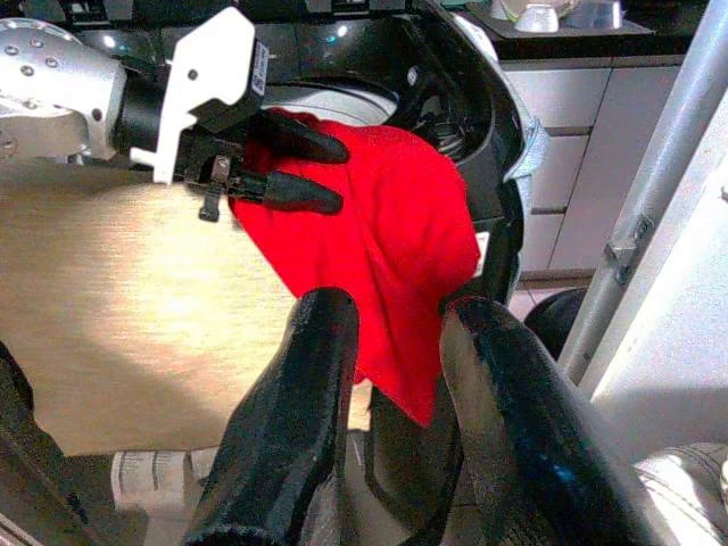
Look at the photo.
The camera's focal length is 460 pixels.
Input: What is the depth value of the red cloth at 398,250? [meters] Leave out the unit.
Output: 0.310
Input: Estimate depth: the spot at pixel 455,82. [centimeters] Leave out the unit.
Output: 37.5
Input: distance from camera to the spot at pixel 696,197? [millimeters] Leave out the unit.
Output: 236
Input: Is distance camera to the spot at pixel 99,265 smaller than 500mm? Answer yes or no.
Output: yes
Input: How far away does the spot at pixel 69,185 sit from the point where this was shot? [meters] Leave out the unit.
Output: 0.324
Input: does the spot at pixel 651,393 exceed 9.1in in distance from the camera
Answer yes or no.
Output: yes
